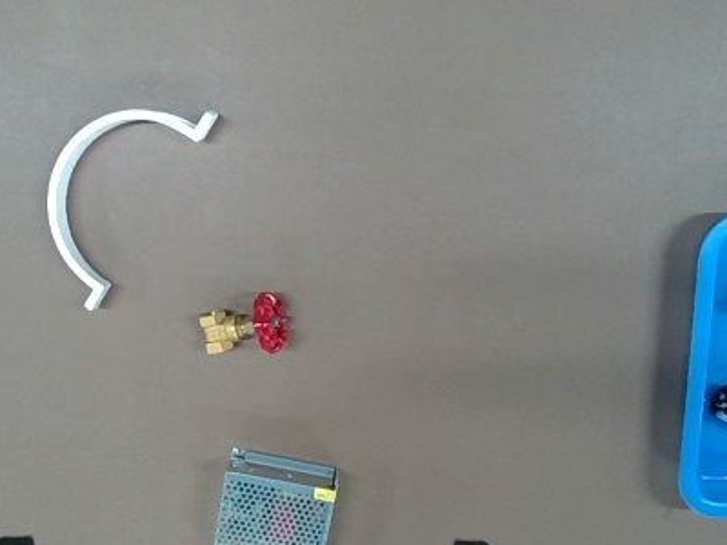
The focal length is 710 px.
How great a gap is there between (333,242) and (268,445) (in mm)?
196

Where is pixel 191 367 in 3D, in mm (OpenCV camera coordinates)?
(-156, 86, 623)

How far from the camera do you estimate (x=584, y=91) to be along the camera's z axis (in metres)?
0.61

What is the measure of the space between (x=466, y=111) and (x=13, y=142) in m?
0.39

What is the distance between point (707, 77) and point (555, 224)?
16.6 cm

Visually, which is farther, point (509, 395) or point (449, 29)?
point (509, 395)

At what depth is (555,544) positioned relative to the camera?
66.0 cm

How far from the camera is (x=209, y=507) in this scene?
64.1cm

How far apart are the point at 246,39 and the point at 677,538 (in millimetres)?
589

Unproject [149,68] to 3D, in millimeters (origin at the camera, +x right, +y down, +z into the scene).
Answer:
(-180, -172, 587)

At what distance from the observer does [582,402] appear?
64.3 cm

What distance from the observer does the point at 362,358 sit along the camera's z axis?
0.63 metres

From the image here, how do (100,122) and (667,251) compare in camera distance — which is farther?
(667,251)

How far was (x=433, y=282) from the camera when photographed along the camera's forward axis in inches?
24.51

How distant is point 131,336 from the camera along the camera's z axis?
617mm

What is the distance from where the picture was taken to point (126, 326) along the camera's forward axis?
0.61 m

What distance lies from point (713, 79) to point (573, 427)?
31.3 centimetres

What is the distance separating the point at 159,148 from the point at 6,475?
13.52 inches

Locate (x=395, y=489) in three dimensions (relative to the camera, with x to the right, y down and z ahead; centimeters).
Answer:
(2.9, 20.1, 64.7)

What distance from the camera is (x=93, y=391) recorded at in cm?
62.2
